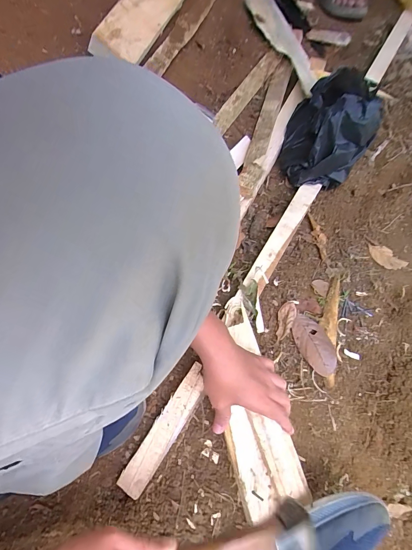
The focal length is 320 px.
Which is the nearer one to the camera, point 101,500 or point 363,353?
point 101,500

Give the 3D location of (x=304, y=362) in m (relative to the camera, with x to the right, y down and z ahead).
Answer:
(0.168, 0.149, 0.549)

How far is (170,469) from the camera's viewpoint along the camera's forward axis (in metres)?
0.46

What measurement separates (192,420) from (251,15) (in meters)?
0.94

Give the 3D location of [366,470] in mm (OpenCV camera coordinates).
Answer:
(263, 320, 528)

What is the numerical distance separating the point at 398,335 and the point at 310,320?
172mm

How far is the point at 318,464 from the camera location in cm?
49.1

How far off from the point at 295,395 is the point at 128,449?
27.0 cm

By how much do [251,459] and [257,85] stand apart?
76.9 cm

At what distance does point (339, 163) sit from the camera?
2.020ft

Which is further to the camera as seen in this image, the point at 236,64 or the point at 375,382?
the point at 236,64

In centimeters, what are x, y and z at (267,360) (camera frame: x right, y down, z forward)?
(9.0, 12.6, 47.0)

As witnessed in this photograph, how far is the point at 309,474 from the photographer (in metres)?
0.48

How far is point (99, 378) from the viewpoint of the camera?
0.12 meters

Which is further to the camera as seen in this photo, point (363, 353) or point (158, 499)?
point (363, 353)

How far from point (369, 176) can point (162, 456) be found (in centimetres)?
68.3

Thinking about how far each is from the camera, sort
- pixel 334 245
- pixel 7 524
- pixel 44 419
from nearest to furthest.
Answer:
1. pixel 44 419
2. pixel 7 524
3. pixel 334 245

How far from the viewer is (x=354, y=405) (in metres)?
0.55

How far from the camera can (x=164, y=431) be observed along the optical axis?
1.489ft

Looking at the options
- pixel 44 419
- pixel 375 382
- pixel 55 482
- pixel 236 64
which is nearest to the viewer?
pixel 44 419

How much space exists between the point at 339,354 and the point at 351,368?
0.097ft

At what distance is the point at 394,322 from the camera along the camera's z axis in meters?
0.60

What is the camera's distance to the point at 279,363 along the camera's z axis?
0.55 meters
